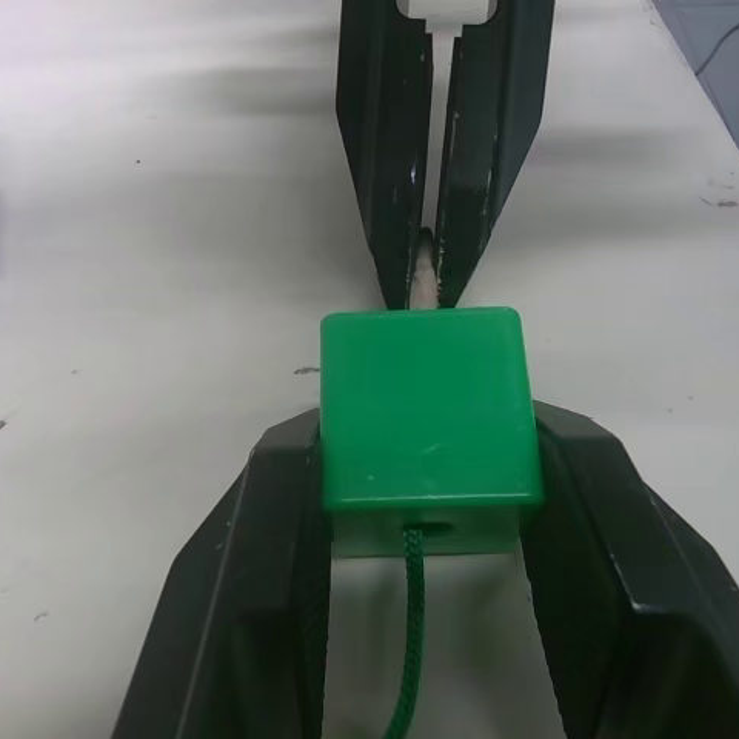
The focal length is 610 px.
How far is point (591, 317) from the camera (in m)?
0.115
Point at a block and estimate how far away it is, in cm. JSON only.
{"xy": [427, 410], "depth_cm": 8.0}
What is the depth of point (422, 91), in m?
0.099
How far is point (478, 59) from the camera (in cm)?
9.9
